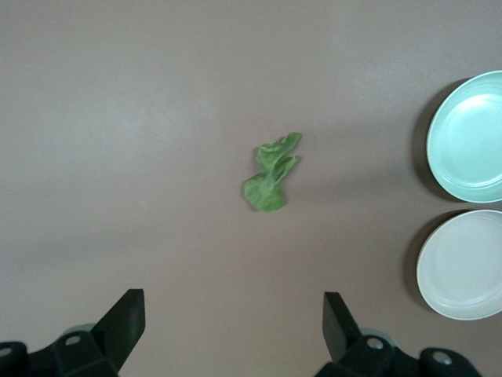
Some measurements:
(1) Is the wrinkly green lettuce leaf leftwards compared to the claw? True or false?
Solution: False
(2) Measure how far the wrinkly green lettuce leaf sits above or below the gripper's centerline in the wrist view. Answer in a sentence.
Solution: Relative to where the jaws point in the wrist view, the wrinkly green lettuce leaf is 4.1 centimeters up.
